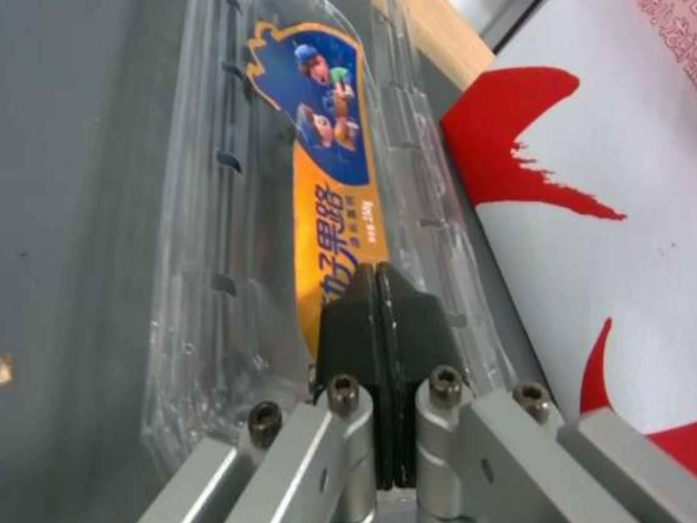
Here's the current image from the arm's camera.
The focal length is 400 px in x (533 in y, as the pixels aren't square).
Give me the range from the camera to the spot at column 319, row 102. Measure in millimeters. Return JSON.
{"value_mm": 168}

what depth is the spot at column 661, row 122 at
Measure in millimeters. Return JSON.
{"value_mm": 224}

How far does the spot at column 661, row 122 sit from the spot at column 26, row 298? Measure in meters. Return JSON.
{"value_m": 0.291}

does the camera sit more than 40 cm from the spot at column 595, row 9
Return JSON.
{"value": false}

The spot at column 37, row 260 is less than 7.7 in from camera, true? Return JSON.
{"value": true}

